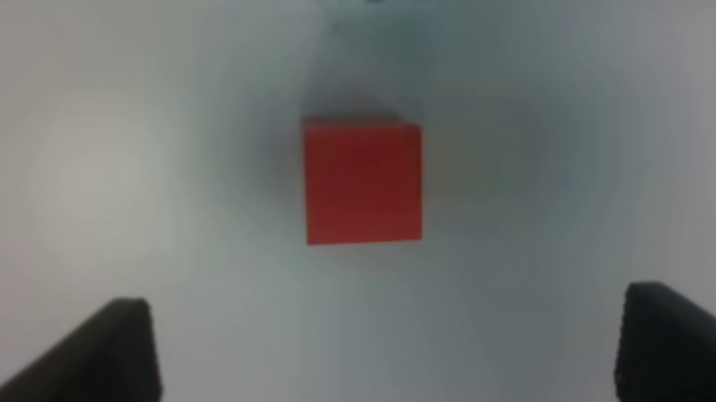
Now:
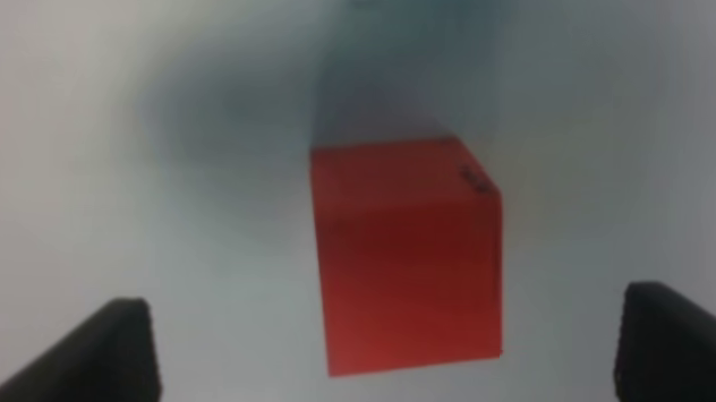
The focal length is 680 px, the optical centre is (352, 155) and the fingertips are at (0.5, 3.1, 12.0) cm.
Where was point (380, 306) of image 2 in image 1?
[343, 196]
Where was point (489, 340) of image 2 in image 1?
[413, 225]
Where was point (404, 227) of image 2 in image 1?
[359, 144]
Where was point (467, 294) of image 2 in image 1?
[398, 191]
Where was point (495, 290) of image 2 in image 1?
[416, 190]
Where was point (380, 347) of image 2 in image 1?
[342, 225]
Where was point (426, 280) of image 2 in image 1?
[373, 180]
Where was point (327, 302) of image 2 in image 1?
[309, 193]
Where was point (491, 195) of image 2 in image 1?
[414, 129]
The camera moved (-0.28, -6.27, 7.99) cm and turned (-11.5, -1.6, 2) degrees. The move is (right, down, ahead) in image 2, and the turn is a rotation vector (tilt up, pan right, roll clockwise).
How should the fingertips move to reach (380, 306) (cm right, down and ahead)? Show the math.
Match in image 1: (343, 196)
Lens distortion: small
Without the rotation = (343, 196) rotated by (11.5, 1.6, -2) degrees = (361, 59)
Parallax in y = 59 - 306 = -247 px
Pixels from centre = 59 - 155 = -96 px
Depth = (focal length * move down - pixels from centre * move ahead) / parallax = (680 * (-6.27) - (-96) * 7.99) / (-247) = (-4263.6 - (-767.04)) / (-247) = -3496.56 / (-247) = 14.2 cm
Right of the camera = (x - centre x) * depth / focal length = (380 - 352) * 14.2 / 680 = 0.6 cm
Down from the camera = (y - centre y) * depth / focal length = (306 - 155) * 14.2 / 680 = 3.2 cm
Offset = (right, down, depth) - fingertips = (0.6, 3.2, 14.2) - (0.5, 3.1, 12.0) = (0.1, 0.1, 2.2) cm
Would the fingertips close on that exact spot? no
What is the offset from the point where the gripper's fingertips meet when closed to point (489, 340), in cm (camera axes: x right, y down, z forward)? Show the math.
Match in image 1: (413, 225)
Lens distortion: small
Without the rotation = (413, 225) rotated by (11.5, 1.6, -2) degrees = (432, 86)
Parallax in y = 86 - 340 = -254 px
Pixels from centre = 86 - 155 = -69 px
Depth = (focal length * move down - pixels from centre * move ahead) / parallax = (680 * (-6.27) - (-69) * 7.99) / (-254) = (-4263.6 - (-551.31)) / (-254) = -3712.29 / (-254) = 14.6 cm
Right of the camera = (x - centre x) * depth / focal length = (489 - 352) * 14.6 / 680 = 2.9 cm
Down from the camera = (y - centre y) * depth / focal length = (340 - 155) * 14.6 / 680 = 4.0 cm
Offset = (right, down, depth) - fingertips = (2.9, 4.0, 14.6) - (0.5, 3.1, 12.0) = (2.4, 0.9, 2.6) cm
Would the fingertips close on that exact spot? no
